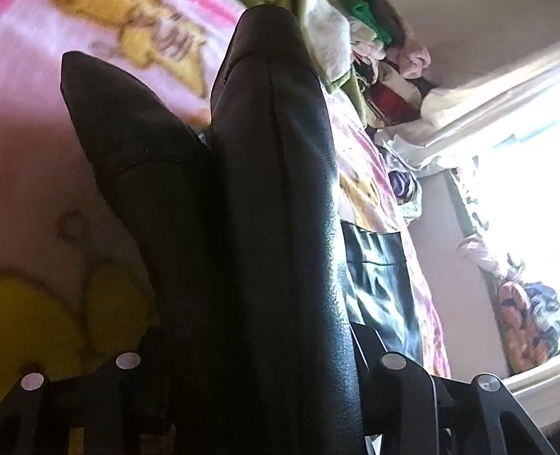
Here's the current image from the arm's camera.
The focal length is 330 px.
Locate the black leather-like garment and estimate the distance from the camera (cm). If something is missing from the image, reply "skip".
Answer: column 276, row 199, 8.9 cm
The spot at pixel column 480, row 167 and the spot at pixel column 463, row 326: which is further from the camera?
Answer: The spot at pixel column 480, row 167.
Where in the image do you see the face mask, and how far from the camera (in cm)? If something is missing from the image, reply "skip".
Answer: skip
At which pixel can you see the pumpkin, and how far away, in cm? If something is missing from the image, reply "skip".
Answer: skip
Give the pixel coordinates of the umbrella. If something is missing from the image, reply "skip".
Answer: skip
Tell me the distance between the camera and the spot at pixel column 511, row 244.
Answer: 183.6 cm.
